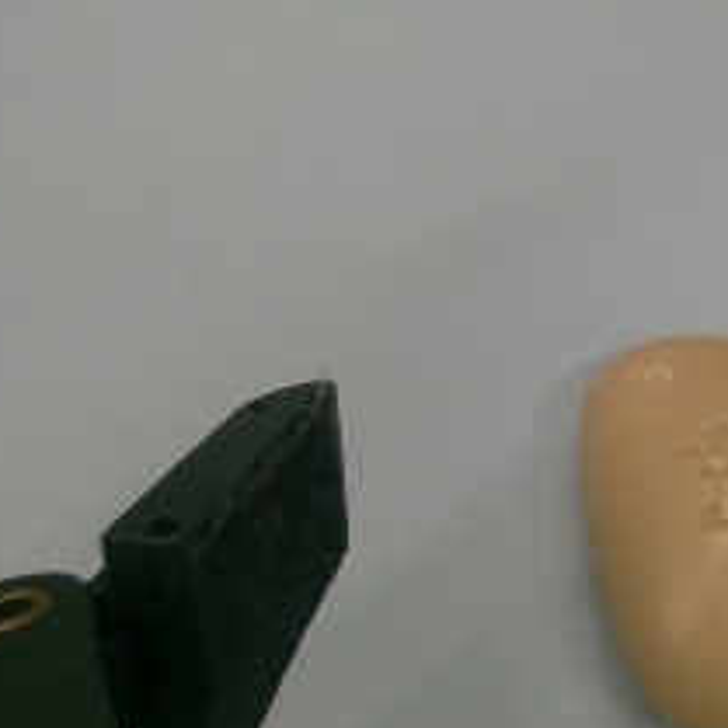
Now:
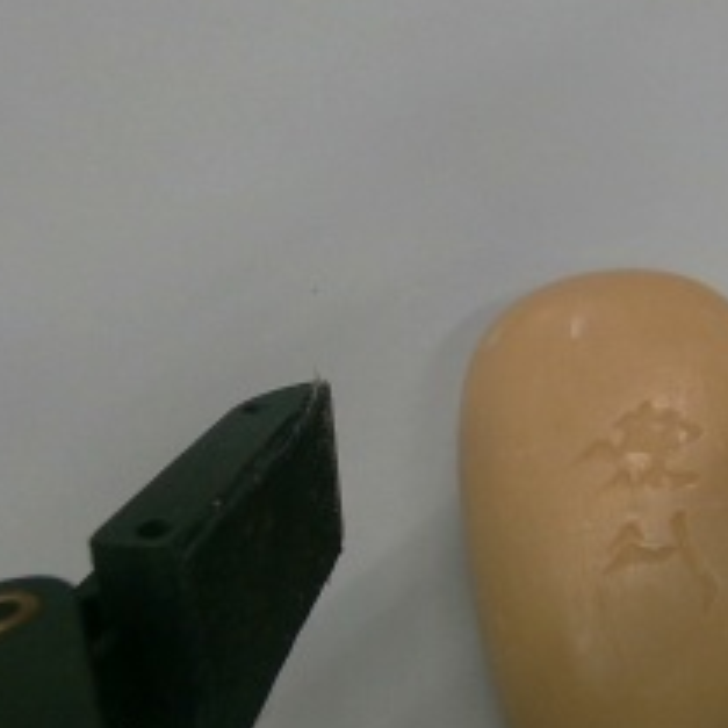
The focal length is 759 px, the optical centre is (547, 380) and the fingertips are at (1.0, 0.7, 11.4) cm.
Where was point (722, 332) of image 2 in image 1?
out of view
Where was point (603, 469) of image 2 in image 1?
[693, 466]
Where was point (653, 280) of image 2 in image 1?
[718, 343]
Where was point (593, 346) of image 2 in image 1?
[682, 385]
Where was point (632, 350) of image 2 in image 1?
[709, 388]
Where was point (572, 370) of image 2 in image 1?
[668, 401]
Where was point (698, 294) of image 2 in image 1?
out of view
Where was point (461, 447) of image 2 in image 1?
[583, 454]
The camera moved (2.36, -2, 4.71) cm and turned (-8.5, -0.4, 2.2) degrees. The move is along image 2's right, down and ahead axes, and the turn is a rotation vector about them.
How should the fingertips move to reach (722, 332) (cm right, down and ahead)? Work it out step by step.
In image 1: out of view, so can't triangulate
Depth by eye ≈ 12.6 cm
Right of the camera = (x − centre x) × depth / focal length = (722 − 547) × 12.6 / 759 = 2.9 cm
Down from the camera = (y − centre y) × depth / focal length = (332 − 380) × 12.6 / 759 = -0.8 cm
Offset = (right, down, depth) − fingertips = (2.9, -0.8, 12.6) − (1.0, 0.7, 11.4) = (1.9, -1.5, 1.2) cm
Would closing now pinch that exact spot? no
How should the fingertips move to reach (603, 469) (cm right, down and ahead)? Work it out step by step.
In image 1: (693, 466)
Lens distortion: small
Without the rotation = (693, 466) rotated by (8.5, 0.4, -2.2) degrees = (699, 347)
Shift in y = 347 − 469 = -122 px
Pixels from centre = 347 − 380 = -33 px
Depth = (focal length × move down − pixels from centre × move ahead) / shift = (759 × (-2) − (-33) × 4.71) / (-122) = (-1518 − (-155.43)) / (-122) = -1362.57 / (-122) = 11.2 cm
Right of the camera = (x − centre x) × depth / focal length = (603 − 547) × 11.2 / 759 = 0.8 cm
Down from the camera = (y − centre y) × depth / focal length = (469 − 380) × 11.2 / 759 = 1.3 cm
Offset = (right, down, depth) − fingertips = (0.8, 1.3, 11.2) − (1.0, 0.7, 11.4) = (-0.2, 0.6, -0.2) cm
Would closing now pinch that exact spot? yes
